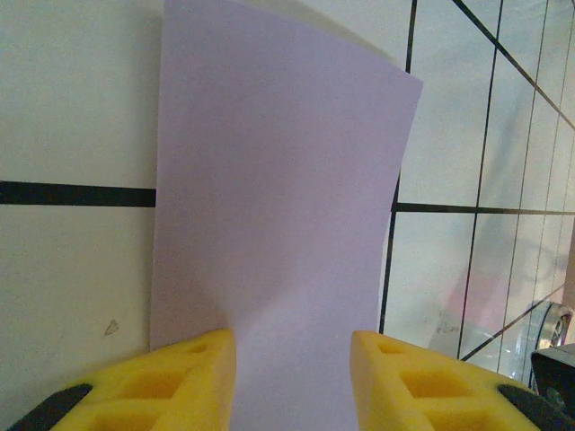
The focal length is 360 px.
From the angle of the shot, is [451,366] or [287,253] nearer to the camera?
[451,366]

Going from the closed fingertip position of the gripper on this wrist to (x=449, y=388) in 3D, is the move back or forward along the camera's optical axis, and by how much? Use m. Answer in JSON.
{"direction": "back", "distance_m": 0.024}

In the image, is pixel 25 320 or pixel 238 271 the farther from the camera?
pixel 238 271

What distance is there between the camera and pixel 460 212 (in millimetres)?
202

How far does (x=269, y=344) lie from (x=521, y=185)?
10.79 inches

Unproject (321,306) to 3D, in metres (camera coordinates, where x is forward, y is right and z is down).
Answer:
(0.123, 0.012, 0.031)

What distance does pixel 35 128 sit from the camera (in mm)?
62

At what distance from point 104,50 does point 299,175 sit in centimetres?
5.9

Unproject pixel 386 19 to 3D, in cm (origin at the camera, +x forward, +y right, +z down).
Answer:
(13.1, 3.8, -7.4)

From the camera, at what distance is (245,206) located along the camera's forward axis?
95 millimetres

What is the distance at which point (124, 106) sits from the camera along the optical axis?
0.237ft

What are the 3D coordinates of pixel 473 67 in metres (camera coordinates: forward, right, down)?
(0.193, 0.103, -0.082)

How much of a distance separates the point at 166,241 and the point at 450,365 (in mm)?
66

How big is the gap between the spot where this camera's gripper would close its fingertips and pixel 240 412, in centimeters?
2.9

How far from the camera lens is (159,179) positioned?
7.8cm

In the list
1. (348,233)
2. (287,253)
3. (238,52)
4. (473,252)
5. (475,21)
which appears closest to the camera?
(238,52)

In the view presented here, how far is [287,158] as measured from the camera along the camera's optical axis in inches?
4.06

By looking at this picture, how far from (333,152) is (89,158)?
2.88 inches

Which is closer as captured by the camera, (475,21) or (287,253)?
(287,253)

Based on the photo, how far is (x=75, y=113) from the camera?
66 mm

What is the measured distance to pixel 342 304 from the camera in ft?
0.433

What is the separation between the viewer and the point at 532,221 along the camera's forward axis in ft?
1.068

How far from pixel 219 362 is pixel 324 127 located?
0.245 ft

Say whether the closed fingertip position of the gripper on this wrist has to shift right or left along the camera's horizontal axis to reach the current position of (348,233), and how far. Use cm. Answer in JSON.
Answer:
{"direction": "right", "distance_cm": 2.1}

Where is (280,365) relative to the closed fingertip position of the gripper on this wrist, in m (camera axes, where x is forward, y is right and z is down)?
(0.019, -0.003, 0.013)

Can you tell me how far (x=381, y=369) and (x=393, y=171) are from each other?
93 mm

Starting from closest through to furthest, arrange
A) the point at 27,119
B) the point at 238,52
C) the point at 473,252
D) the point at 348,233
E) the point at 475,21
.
1. the point at 27,119
2. the point at 238,52
3. the point at 348,233
4. the point at 475,21
5. the point at 473,252
